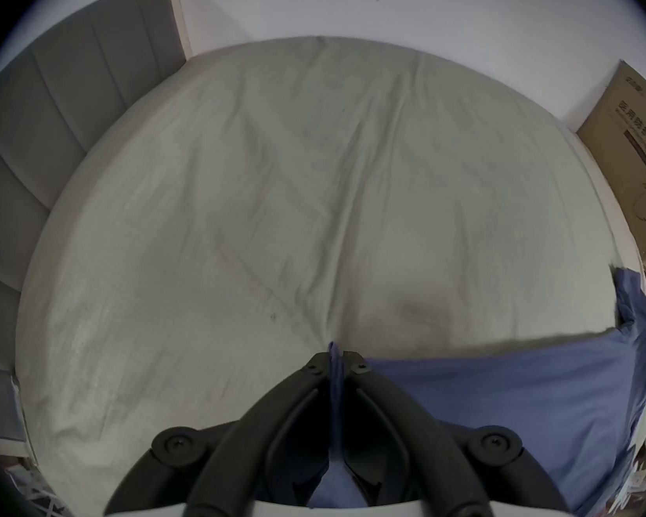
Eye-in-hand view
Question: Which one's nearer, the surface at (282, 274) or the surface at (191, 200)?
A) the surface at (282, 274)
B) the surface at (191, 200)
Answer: A

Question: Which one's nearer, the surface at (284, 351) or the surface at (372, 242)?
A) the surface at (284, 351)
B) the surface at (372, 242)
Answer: A

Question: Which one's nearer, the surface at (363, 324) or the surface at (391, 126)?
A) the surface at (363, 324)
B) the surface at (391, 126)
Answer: A

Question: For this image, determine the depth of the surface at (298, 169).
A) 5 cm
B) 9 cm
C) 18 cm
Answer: C

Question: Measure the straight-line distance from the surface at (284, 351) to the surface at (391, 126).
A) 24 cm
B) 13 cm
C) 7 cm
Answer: A

